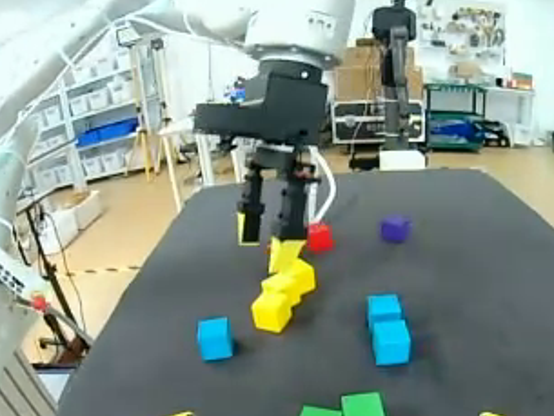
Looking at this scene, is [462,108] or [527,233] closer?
[527,233]

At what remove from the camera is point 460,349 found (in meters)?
0.322

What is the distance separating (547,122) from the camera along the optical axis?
413.5cm

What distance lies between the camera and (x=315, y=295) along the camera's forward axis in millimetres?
445

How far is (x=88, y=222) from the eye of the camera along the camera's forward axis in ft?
10.405

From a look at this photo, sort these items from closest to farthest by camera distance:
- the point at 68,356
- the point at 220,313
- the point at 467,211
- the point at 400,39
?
the point at 220,313 < the point at 467,211 < the point at 68,356 < the point at 400,39

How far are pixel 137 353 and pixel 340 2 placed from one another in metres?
0.410

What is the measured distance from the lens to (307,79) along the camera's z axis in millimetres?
333

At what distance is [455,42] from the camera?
402.7 centimetres

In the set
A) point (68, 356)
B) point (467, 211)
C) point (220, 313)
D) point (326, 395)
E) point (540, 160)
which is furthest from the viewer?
point (540, 160)

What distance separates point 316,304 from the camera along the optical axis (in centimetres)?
42.9

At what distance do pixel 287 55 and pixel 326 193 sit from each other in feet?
1.476

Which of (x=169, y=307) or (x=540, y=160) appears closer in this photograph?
(x=169, y=307)

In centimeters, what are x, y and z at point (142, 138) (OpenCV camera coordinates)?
(-160.4, -86.0, 434.3)

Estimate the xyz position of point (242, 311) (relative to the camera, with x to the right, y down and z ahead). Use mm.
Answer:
(-42, 119, 437)

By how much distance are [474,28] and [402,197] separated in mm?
4446

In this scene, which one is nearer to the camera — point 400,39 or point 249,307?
point 249,307

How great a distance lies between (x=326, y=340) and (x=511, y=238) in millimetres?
353

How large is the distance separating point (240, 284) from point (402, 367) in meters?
0.244

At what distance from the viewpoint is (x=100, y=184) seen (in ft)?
14.711

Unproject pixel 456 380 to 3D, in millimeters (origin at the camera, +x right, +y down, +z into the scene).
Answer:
(157, 150, 286)

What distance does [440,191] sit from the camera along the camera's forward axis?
71.3 cm

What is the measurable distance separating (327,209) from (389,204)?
0.113 meters
